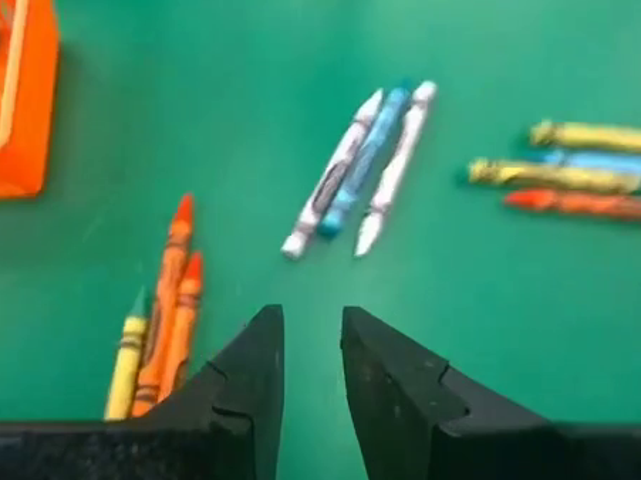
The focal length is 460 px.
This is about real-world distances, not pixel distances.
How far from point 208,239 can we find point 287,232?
0.113ft

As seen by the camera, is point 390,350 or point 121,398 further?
point 121,398

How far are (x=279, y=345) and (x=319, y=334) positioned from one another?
10.5 centimetres

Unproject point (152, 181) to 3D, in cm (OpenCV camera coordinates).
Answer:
(-7.5, -2.6, 20.0)

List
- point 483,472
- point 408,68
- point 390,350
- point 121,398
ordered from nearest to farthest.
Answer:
point 483,472, point 390,350, point 121,398, point 408,68

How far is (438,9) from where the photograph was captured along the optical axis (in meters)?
0.25

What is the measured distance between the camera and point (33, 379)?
0.544 ft

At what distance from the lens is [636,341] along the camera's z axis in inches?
8.13

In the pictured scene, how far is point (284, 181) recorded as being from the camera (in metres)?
0.21

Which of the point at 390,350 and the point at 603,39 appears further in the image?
the point at 603,39

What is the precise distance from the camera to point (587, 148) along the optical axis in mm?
233

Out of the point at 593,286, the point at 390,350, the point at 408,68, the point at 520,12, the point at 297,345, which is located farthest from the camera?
the point at 520,12

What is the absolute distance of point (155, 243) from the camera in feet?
0.62

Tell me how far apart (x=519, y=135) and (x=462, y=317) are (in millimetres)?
97

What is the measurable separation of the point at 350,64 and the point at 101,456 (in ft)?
0.75

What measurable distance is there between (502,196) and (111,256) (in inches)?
6.93

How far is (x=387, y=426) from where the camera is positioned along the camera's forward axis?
0.07 m

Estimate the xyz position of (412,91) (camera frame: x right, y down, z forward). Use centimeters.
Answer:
(4.5, -7.3, 23.2)

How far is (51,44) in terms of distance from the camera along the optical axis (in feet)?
0.65

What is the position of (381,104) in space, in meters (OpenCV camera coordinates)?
(0.029, -0.065, 0.226)

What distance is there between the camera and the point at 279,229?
0.20m

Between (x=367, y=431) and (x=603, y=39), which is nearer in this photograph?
(x=367, y=431)

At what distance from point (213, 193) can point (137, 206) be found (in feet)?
0.11
